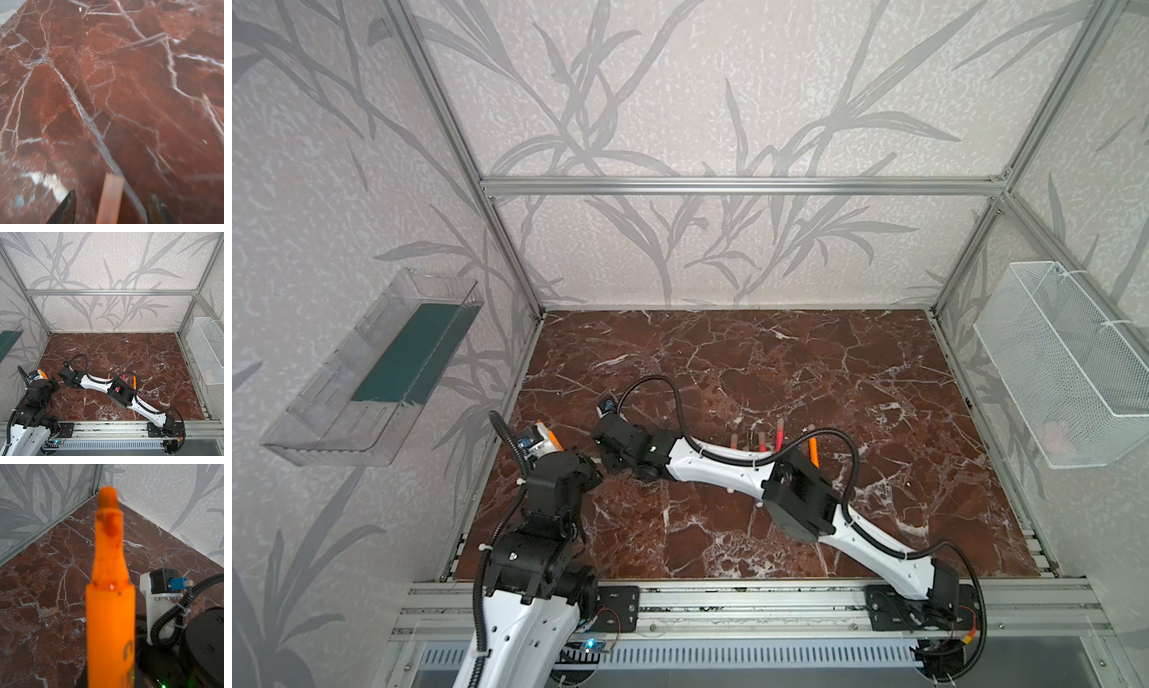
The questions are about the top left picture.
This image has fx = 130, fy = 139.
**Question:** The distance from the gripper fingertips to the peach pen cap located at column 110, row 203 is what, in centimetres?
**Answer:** Approx. 1.6 centimetres.

